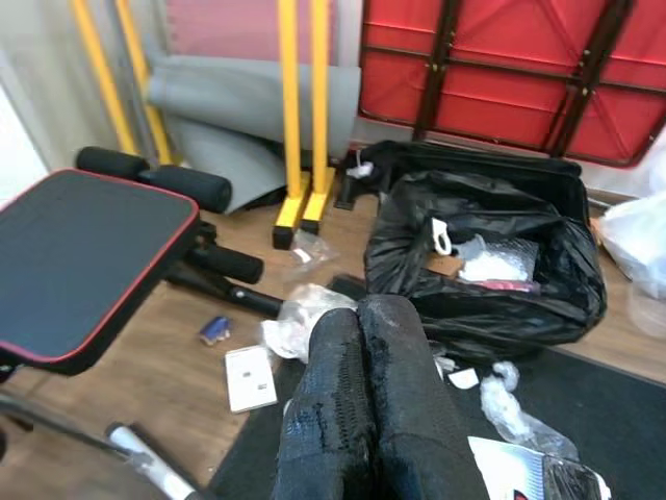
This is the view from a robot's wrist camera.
pixel (149, 100) or pixel (564, 234) nearer to camera
[A] pixel (564, 234)
[B] pixel (149, 100)
[A] pixel (564, 234)
What distance separates pixel (486, 378) from the camera?
[A] 7 inches
[B] 33 inches
[C] 15 inches
[D] 3 inches
[B] 33 inches
I'd like to know the distance between the open black rubbish bag located at (489, 261) and pixel (636, 86).
[A] 102 inches
[B] 22 inches
[C] 37 inches
[D] 61 inches
[B] 22 inches
